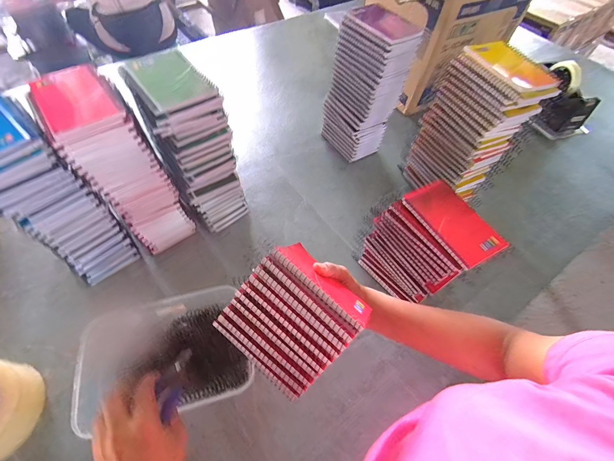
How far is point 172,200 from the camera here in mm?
497

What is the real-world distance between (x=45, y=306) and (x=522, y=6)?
122.6 centimetres

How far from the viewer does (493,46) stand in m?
0.500

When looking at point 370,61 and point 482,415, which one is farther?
point 370,61

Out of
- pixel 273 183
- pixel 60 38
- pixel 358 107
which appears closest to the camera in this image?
pixel 358 107

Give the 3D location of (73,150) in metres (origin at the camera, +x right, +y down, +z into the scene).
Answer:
(-0.286, -0.098, 0.357)

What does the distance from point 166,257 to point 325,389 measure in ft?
1.234

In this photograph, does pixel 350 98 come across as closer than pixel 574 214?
Yes

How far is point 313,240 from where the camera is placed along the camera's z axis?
607 mm

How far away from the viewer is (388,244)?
0.495m

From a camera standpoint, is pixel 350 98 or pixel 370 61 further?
pixel 350 98

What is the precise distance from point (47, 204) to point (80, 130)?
0.126m

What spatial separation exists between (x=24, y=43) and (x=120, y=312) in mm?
2252

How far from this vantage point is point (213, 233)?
0.595m

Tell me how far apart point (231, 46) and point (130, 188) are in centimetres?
97.7

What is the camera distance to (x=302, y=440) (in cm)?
42.3

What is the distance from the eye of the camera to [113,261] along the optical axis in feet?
1.753

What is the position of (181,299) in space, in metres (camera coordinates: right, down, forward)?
(-0.205, 0.113, 0.476)

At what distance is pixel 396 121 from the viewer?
848 millimetres

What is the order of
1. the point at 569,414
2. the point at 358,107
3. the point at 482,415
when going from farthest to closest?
the point at 358,107
the point at 482,415
the point at 569,414

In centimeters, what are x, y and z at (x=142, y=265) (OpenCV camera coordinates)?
(-31.4, 6.8, 55.6)

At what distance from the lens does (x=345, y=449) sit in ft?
1.363

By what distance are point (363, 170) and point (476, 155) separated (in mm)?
245
